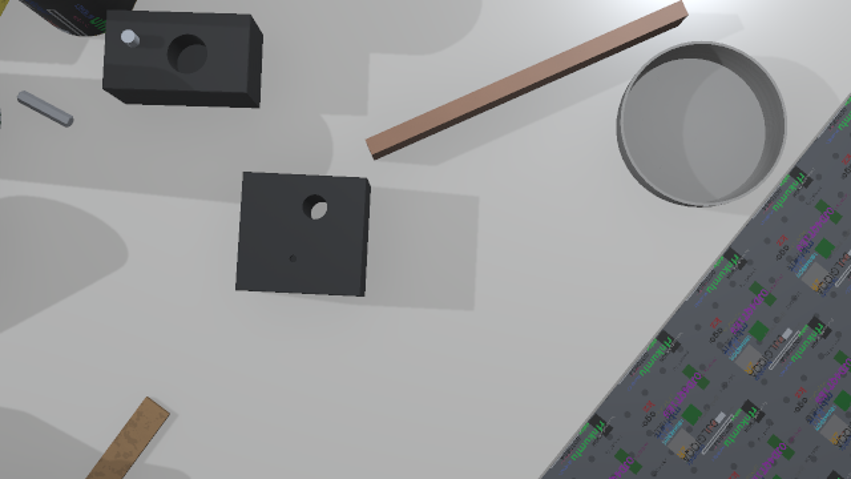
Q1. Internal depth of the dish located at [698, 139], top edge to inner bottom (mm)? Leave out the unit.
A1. 22

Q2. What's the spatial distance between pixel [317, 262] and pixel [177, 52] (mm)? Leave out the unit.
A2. 156

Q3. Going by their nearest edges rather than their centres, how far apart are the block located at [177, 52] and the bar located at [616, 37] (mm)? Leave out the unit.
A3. 72

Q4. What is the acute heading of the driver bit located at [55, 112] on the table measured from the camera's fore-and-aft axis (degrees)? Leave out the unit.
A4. 63

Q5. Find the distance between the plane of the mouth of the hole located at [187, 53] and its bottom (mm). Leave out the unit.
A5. 20

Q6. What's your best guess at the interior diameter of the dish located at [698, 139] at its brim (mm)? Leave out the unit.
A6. 97

